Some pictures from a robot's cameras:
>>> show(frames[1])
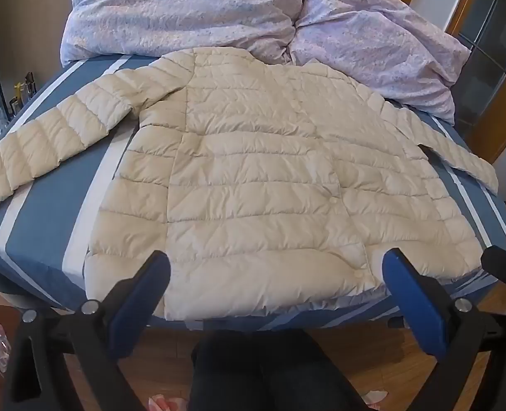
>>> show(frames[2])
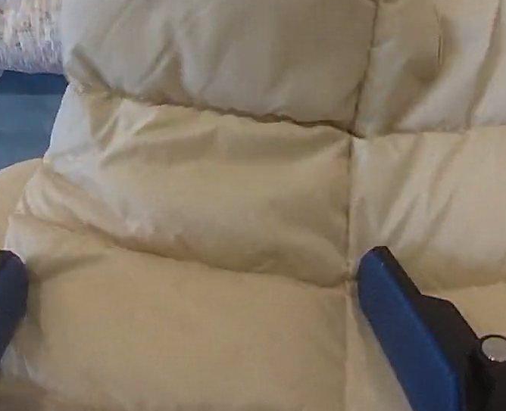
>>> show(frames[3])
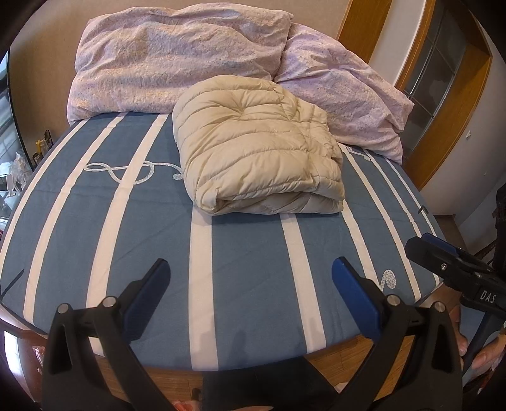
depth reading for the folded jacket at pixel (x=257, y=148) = 22.5 cm.
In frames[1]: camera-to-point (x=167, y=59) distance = 44.6 cm.
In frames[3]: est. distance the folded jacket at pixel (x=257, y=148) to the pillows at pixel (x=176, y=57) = 39.2 cm.
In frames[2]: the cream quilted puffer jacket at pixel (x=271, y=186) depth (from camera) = 12.2 cm.
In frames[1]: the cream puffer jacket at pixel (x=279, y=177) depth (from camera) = 29.7 cm.
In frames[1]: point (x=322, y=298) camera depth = 21.5 cm.
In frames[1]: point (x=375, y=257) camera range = 24.9 cm.
